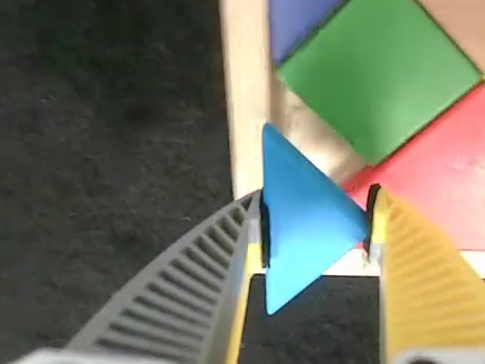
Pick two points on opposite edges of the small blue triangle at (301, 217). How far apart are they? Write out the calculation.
True span ≈ 2.4 cm
Edges: (263, 219), (367, 216)
Apparent span = sqrt((367 - 263)^2 + (219 - 216)^2) = 104 px
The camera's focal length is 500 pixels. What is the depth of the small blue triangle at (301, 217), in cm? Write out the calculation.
Depth = focal length * true span / apparent span = 500 * 2.4 / 104 = 11.5 cm
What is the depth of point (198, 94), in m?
0.134
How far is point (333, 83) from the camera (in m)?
0.123
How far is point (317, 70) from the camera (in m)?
0.122
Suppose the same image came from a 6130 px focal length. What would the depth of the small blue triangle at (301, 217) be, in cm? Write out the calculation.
Depth = focal length * true span / apparent span = 6130 * 2.4 / 104 = 141.5 cm
